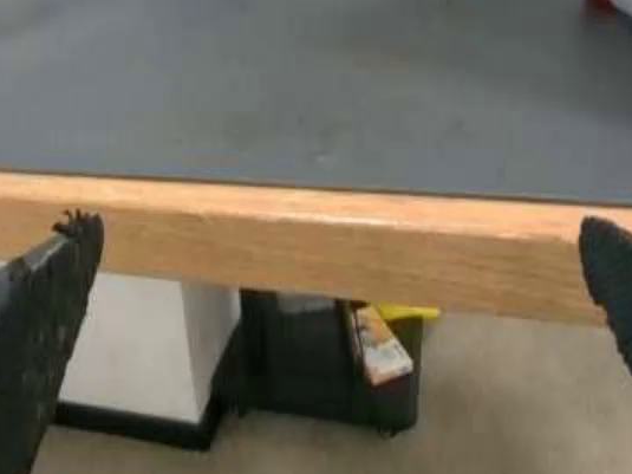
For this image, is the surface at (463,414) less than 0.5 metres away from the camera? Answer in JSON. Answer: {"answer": false}
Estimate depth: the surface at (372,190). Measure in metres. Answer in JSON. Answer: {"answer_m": 0.241}
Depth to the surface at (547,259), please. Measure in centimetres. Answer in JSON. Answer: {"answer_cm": 21.9}
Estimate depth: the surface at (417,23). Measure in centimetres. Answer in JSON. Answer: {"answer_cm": 40.9}
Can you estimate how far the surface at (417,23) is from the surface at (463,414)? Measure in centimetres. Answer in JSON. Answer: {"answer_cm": 95.0}
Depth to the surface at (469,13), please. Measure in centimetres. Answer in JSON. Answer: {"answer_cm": 42.4}
